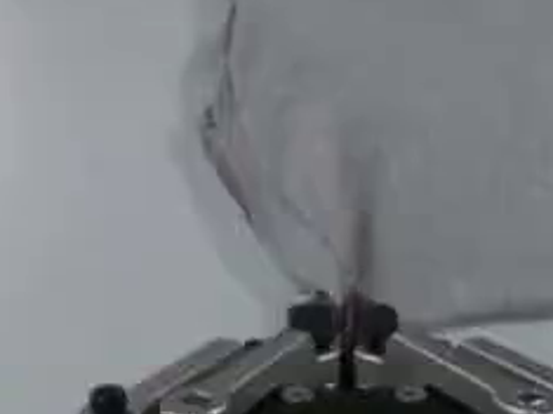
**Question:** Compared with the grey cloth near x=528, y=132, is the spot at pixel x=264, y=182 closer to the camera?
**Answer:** Yes

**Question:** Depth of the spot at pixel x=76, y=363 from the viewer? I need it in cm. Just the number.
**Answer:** 22

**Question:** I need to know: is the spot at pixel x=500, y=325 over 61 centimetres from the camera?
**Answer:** No

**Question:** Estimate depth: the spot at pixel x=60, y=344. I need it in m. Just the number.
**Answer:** 0.22

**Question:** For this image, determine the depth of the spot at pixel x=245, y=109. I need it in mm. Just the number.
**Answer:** 338

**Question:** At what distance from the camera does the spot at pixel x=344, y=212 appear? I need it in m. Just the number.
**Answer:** 0.28

